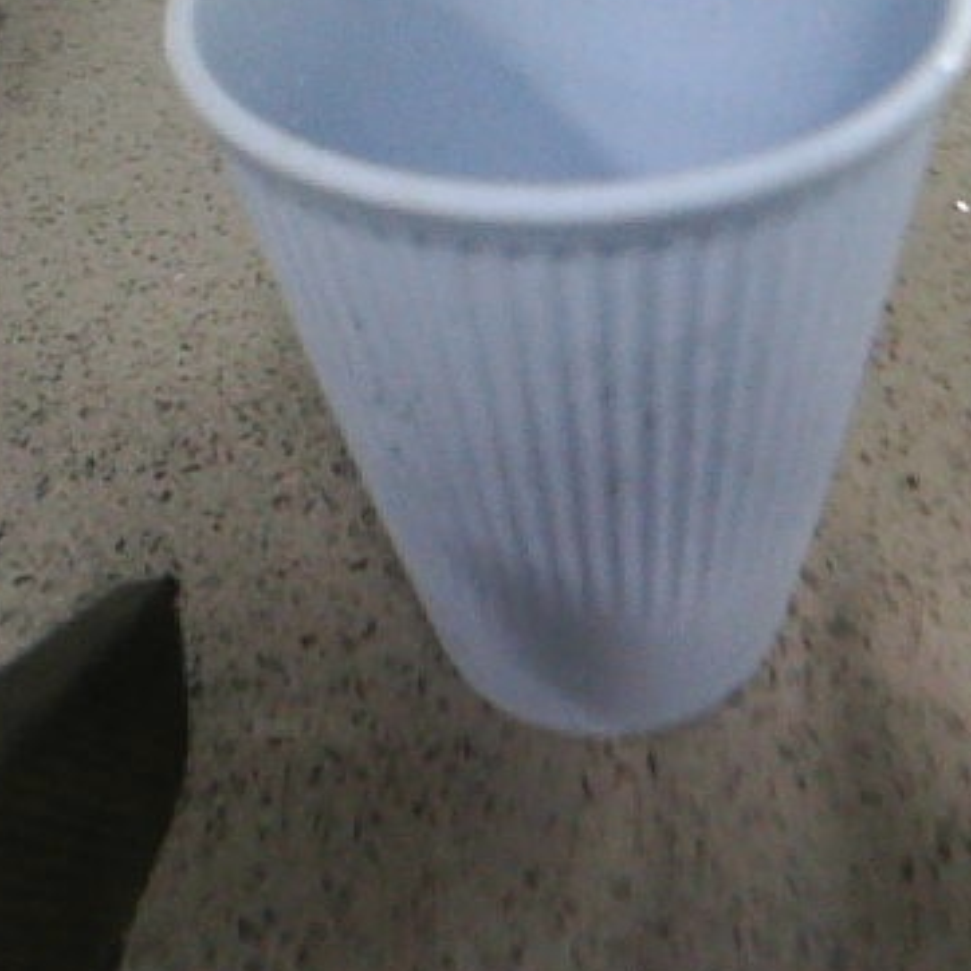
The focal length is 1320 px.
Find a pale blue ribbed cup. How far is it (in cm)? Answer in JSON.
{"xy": [572, 100], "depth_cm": 17.3}
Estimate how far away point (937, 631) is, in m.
0.203
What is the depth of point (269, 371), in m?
0.249
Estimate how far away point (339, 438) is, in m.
0.236
